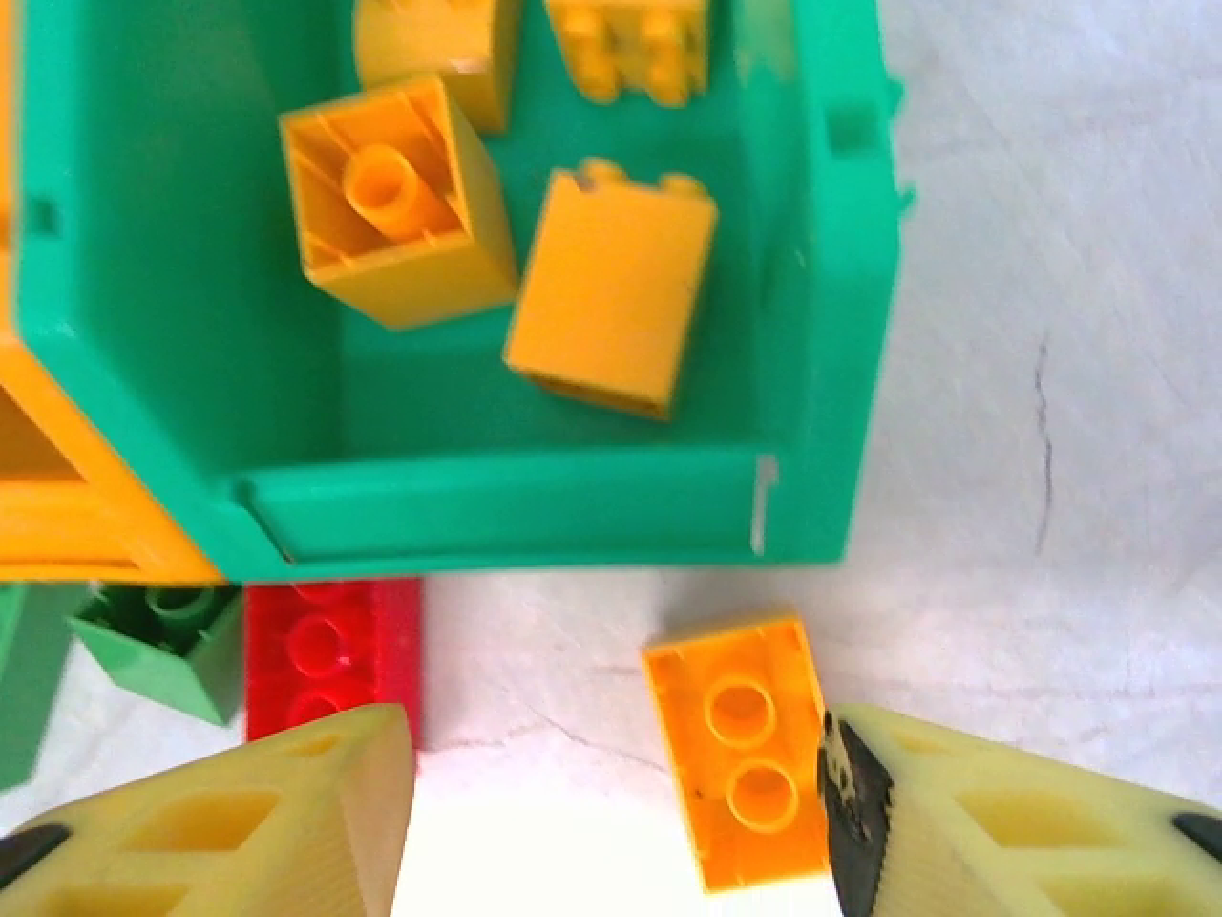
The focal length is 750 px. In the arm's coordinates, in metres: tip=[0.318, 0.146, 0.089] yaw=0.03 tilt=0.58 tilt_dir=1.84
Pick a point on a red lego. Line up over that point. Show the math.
Red lego: at (333, 648)
Spot straight below the gripper: (654, 671)
Gap right in the picture ≈ -0.069 m
Gap up in the picture ≈ 0.003 m
Picture right, in the arm's axes = (cos(yaw), sin(yaw)) = (cos(0.03), sin(0.03)) = (1.000, 0.030)
Picture up, in the arm's axes = (-sin(yaw), cos(yaw)) = (-0.030, 1.000)
Move = gap right × picture right + gap up × picture up = -0.069 × (1.000, 0.030) + 0.003 × (-0.030, 1.000) = (-0.069, 0.001) m
New position = tip + move = (0.318, 0.146) + (-0.069, 0.001) = (0.249, 0.147) m
Distance to move = √((-0.069)² + 0.001²) = 0.069 m
Already lined up (within 0.02 m)? 0.069 ≥ 0.02, so no
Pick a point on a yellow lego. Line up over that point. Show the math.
Yellow lego: at (405, 239)
Spot straight below the gripper: (654, 671)
Gap right in the picture ≈ -0.046 m
Gap up in the picture ≈ 0.083 m
Picture right, in the arm's axes = (cos(yaw), sin(yaw)) = (cos(0.03), sin(0.03)) = (1.000, 0.030)
Picture up, in the arm's axes = (-sin(yaw), cos(yaw)) = (-0.030, 1.000)
Move = gap right × picture right + gap up × picture up = -0.046 × (1.000, 0.030) + 0.083 × (-0.030, 1.000) = (-0.048, 0.082) m
New position = tip + move = (0.318, 0.146) + (-0.048, 0.082) = (0.270, 0.228) m
Distance to move = √((-0.048)² + 0.082²) = 0.095 m
Already lined up (within 0.02 m)? 0.095 ≥ 0.02, so no
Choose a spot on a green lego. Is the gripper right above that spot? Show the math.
Green lego: at (167, 644)
Spot straight below the gripper: (654, 671)
Gap right in the picture ≈ -0.108 m
Gap up in the picture ≈ 0.003 m
Picture right, in the arm's axes = (cos(yaw), sin(yaw)) = (cos(0.03), sin(0.03)) = (1.000, 0.030)
Picture up, in the arm's axes = (-sin(yaw), cos(yaw)) = (-0.030, 1.000)
Move = gap right × picture right + gap up × picture up = -0.108 × (1.000, 0.030) + 0.003 × (-0.030, 1.000) = (-0.108, 0.000) m
New position = tip + move = (0.318, 0.146) + (-0.108, 0.000) = (0.210, 0.146) m
Distance to move = √((-0.108)² + 0.000²) = 0.108 m
Lined up (within 0.02 m)? 0.108 ≥ 0.02, so no
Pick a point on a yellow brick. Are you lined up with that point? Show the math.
Yellow brick: at (461, 39)
Spot straight below the gripper: (654, 671)
Gap right in the picture ≈ -0.039 m
Gap up in the picture ≈ 0.134 m
Picture right, in the arm's axes = (cos(yaw), sin(yaw)) = (cos(0.03), sin(0.03)) = (1.000, 0.030)
Picture up, in the arm's axes = (-sin(yaw), cos(yaw)) = (-0.030, 1.000)
Move = gap right × picture right + gap up × picture up = -0.039 × (1.000, 0.030) + 0.134 × (-0.030, 1.000) = (-0.043, 0.133) m
New position = tip + move = (0.318, 0.146) + (-0.043, 0.133) = (0.275, 0.279) m
Distance to move = √((-0.043)² + 0.133²) = 0.140 m
Lined up (within 0.02 m)? 0.140 ≥ 0.02, so no
